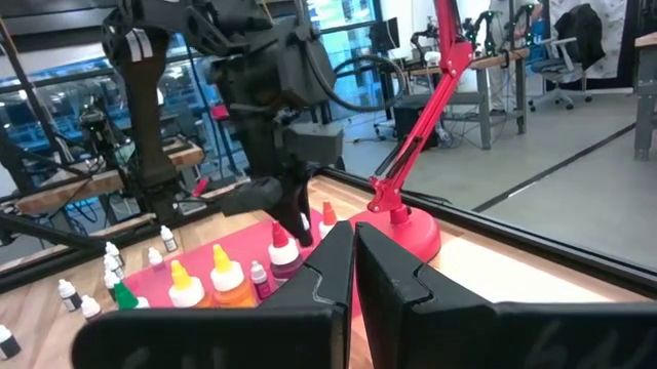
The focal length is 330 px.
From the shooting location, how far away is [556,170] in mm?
2306

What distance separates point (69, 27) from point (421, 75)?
341.0 cm

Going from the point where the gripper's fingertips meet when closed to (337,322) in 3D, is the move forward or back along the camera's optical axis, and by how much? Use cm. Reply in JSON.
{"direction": "back", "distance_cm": 7.4}

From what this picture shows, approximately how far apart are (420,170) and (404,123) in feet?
2.481

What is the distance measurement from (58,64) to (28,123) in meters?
0.661

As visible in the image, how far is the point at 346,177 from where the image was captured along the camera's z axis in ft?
2.370

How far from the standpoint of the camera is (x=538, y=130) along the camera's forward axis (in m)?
3.171

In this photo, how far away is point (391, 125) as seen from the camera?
422.5 centimetres

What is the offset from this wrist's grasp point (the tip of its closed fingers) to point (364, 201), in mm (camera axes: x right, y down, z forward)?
(61, 14, 506)

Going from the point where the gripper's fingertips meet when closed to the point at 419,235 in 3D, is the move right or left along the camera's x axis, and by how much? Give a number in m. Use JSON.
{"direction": "right", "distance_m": 0.105}

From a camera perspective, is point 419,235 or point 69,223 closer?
point 419,235

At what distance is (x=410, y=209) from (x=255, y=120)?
24.4 cm

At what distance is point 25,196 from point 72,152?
1.176 m

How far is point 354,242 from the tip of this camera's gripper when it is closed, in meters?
0.021

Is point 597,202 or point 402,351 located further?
point 597,202

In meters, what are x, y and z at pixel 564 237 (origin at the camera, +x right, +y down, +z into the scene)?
(1.164, 0.262, 1.618)

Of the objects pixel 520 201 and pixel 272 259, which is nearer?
pixel 272 259

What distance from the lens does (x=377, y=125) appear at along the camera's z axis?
4.324 meters

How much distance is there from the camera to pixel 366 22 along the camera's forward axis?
4.182m

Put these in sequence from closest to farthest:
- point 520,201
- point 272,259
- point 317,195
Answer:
point 272,259
point 317,195
point 520,201

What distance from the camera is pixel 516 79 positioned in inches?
125.00

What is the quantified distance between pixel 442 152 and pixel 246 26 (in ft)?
10.154

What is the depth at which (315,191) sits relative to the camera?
2.360 feet

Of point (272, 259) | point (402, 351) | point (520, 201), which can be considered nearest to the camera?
point (402, 351)

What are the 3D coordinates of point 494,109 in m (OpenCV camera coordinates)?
(1.765, -0.784, 3.489)

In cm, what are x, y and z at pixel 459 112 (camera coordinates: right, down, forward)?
(147.3, -79.2, 368.4)

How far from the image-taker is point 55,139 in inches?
90.66
